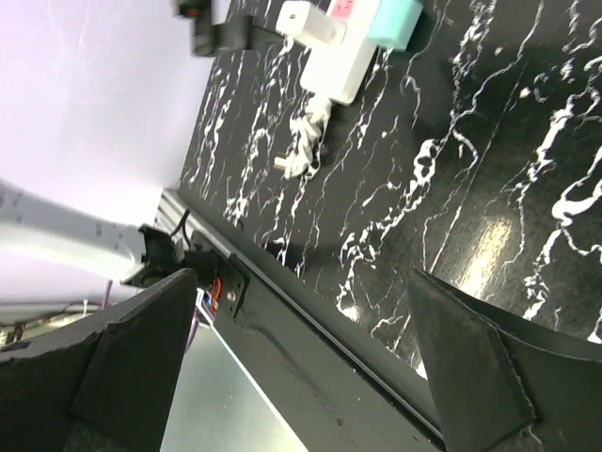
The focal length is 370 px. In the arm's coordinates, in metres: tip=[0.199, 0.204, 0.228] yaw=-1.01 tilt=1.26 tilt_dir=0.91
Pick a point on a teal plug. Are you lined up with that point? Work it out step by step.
Teal plug: at (396, 19)
Where the gripper would land if lowered straight down: (501, 296)
Offset right in the image ≈ -0.052 m
Offset up in the image ≈ 0.276 m
Image right, in the arm's axes = (cos(yaw), sin(yaw)) = (cos(-1.01), sin(-1.01)) = (0.532, -0.847)
Image up, in the arm's axes = (-sin(yaw), cos(yaw)) = (0.847, 0.532)
Move = offset right × image right + offset up × image up = -0.052 × (0.532, -0.847) + 0.276 × (0.847, 0.532) = (0.206, 0.191) m
New position = tip + move = (0.199, 0.204) + (0.206, 0.191) = (0.405, 0.395) m
Length of the move = √(0.206² + 0.191²) = 0.281 m
Lined up (within 0.02 m)? 0.281 ≥ 0.02, so no
